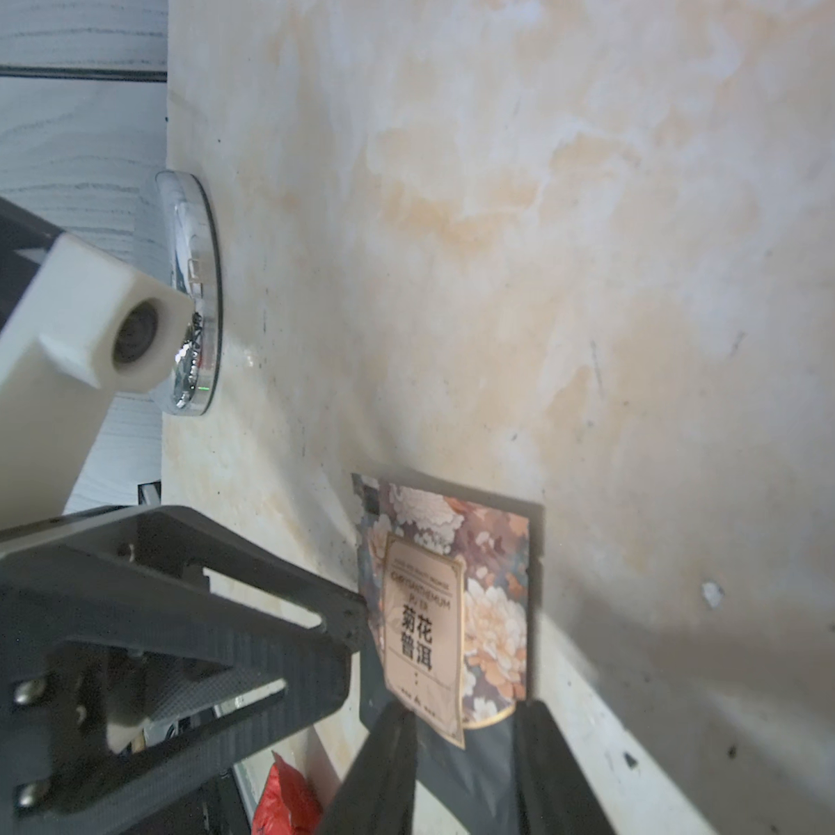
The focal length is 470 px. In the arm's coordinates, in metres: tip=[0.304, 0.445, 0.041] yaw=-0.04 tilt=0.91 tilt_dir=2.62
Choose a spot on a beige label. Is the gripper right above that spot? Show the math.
Beige label: at (422, 578)
Where the gripper would land: (547, 666)
Gap right in the image ≈ -0.049 m
Gap up in the image ≈ 0.006 m
Image right, in the arm's axes = (cos(yaw), sin(yaw)) = (cos(-0.04), sin(-0.04)) = (0.999, -0.040)
Image up, in the arm's axes = (-sin(yaw), cos(yaw)) = (0.040, 0.999)
Move = gap right * image right + gap up * image up = -0.049 * (0.999, -0.040) + 0.006 * (0.040, 0.999) = (-0.049, 0.008) m
Target = tip + move = (0.304, 0.445) + (-0.049, 0.008) = (0.255, 0.453) m
Distance to move = sqrt((-0.049)^2 + 0.008^2) = 0.050 m
Lined up (within 0.02 m)? 0.050 >= 0.02, so no
